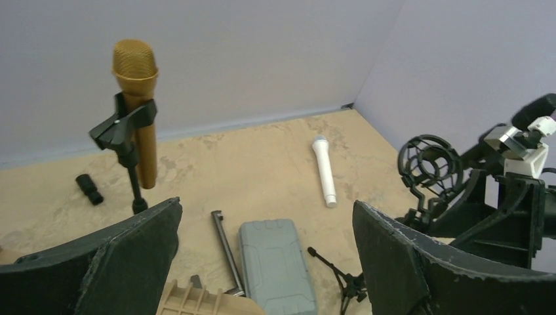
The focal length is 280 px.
The gold microphone closer than 76 centimetres to the lens?
Yes.
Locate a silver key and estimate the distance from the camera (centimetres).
The camera can't see the silver key from here.
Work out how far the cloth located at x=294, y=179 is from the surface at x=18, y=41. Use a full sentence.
I'd need a view that shows the cloth, and this one doesn't.
Give the pixel coordinates of the white microphone.
x=324, y=172
